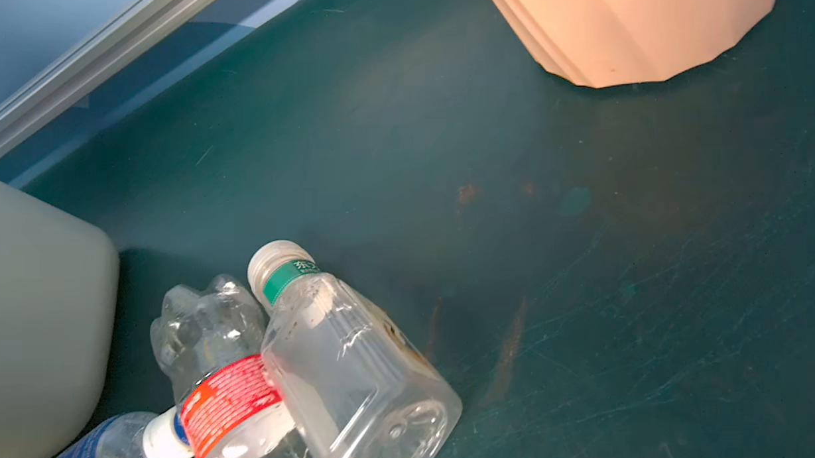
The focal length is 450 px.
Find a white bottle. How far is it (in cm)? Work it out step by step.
Pixel: (373, 405)
Edges: (289, 409), (389, 320)
Size in pixels = sqrt((389 - 289)^2 + (409 - 320)^2) = 134 px
Physical size ≈ 6.1 cm
Distance from the camera = focal length * physical size / size in pixels = 450 * 6.1 / 134 = 20.5 cm
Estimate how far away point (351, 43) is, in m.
0.400
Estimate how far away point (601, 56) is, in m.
0.230
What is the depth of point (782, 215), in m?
0.199
